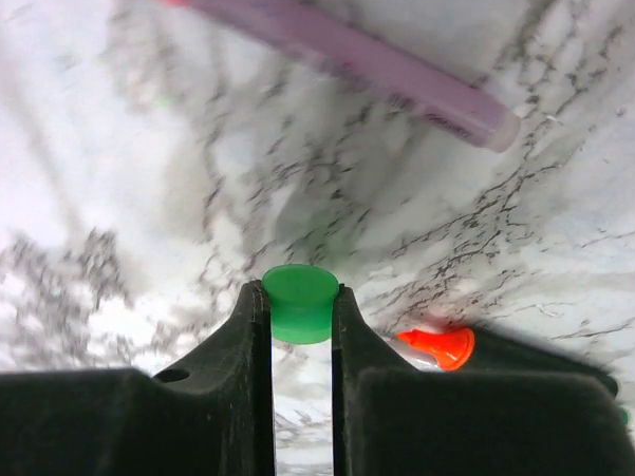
does the camera sit more than 8 cm from the surface at (x=245, y=94)
True or false? true
how far is the surface at (x=343, y=8) from the surface at (x=245, y=94) in real life about 3.6 cm
From the camera, how far is the surface at (x=377, y=323)? about 19.2 cm
which one is more distant the surface at (x=30, y=329) or the surface at (x=491, y=273) the surface at (x=30, y=329)
For this image, determine the depth of the surface at (x=440, y=159). about 11.6 cm
closest to cam between the surface at (x=343, y=8) and the surface at (x=612, y=307)? the surface at (x=343, y=8)
Estimate the true distance between the surface at (x=612, y=307) and the surface at (x=491, y=273). about 4.7 cm
